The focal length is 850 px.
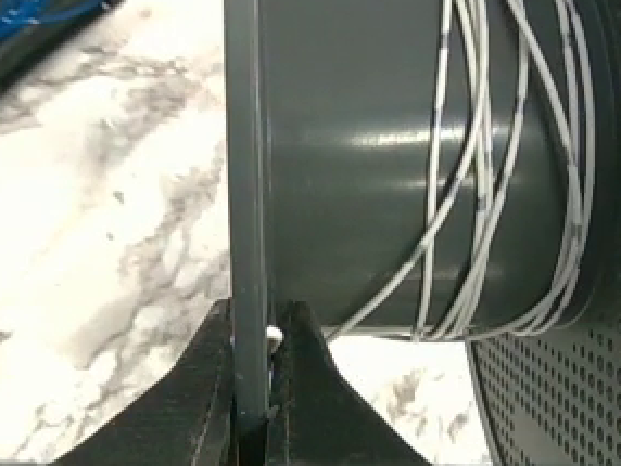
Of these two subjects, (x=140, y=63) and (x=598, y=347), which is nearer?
(x=598, y=347)

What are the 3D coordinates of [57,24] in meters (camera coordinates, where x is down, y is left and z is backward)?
(-0.114, 0.139, -0.462)

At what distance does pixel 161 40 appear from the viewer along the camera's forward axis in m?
0.549

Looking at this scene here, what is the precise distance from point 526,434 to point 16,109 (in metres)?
0.376

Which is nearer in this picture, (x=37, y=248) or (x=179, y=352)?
(x=37, y=248)

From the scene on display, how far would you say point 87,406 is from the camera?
1.551 feet

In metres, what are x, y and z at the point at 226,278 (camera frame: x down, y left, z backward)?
(0.029, 0.053, -0.543)

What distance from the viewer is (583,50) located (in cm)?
15.0

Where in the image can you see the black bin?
(48, 40)

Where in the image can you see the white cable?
[504, 146]

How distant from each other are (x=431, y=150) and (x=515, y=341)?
73mm

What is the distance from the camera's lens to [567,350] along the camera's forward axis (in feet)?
0.569

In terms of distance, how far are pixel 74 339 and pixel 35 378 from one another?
0.100ft

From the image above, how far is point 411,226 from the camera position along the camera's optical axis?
0.498 ft

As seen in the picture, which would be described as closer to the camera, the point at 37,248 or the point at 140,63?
the point at 37,248

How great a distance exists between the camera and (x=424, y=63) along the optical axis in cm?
14.8

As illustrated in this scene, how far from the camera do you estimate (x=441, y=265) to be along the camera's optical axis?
0.156 m

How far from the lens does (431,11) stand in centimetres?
15.1

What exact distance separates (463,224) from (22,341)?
1.184 feet

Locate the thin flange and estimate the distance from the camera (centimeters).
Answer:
(237, 7), 8.9 centimeters
